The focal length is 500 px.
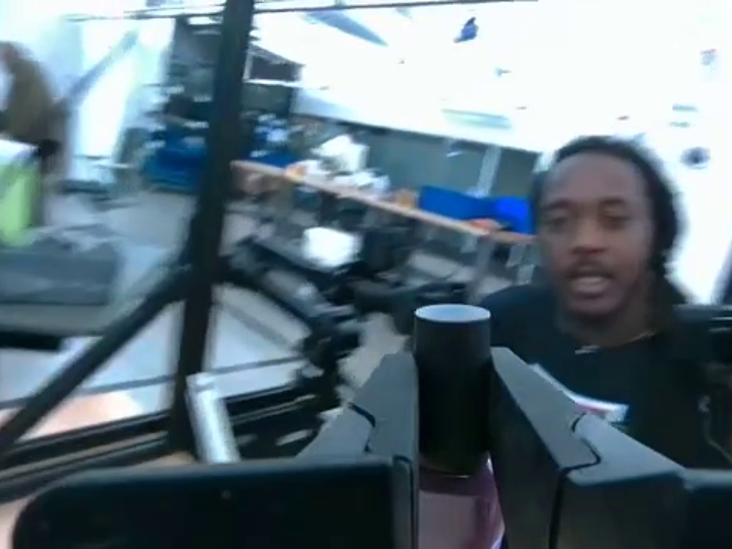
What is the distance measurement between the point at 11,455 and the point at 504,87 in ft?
13.995

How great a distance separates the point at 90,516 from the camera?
3.8cm

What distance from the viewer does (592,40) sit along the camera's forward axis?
3.570 m

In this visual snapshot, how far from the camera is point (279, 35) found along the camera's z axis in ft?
16.472

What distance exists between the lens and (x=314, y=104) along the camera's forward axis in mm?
4855

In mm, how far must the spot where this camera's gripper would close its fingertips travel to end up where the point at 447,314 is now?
14

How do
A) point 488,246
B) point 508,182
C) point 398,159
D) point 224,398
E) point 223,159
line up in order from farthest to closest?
point 398,159 → point 508,182 → point 488,246 → point 224,398 → point 223,159

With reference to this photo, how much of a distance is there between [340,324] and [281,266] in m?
0.164

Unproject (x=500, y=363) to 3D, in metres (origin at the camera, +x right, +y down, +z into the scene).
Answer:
(0.026, 0.017, 0.093)

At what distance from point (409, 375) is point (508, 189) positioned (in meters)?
4.281

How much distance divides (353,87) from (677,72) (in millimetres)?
3213

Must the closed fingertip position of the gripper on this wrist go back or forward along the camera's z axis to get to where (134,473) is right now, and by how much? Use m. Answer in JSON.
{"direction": "back", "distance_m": 0.071}

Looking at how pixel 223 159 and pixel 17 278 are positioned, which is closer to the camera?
pixel 223 159

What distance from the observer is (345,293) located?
2.460 feet

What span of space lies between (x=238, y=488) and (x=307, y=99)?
16.893ft

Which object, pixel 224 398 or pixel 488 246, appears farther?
pixel 488 246

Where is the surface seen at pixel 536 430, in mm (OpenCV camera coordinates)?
(24, 22, 66)

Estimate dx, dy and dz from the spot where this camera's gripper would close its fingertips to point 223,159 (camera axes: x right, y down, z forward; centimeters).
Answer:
(-17.4, -14.6, 44.9)

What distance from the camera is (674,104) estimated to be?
2.146 metres

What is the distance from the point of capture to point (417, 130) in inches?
180.17

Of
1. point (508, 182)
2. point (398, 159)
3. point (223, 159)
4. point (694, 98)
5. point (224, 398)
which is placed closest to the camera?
point (223, 159)

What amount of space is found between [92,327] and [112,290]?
0.101m

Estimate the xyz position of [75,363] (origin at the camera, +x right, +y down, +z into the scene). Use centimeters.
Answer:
(-29.4, 9.1, 52.5)

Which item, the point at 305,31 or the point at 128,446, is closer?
the point at 128,446

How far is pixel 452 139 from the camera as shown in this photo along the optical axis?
14.533ft

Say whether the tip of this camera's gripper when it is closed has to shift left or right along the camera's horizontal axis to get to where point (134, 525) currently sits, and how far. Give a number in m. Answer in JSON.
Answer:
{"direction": "left", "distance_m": 0.037}

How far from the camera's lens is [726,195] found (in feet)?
6.644
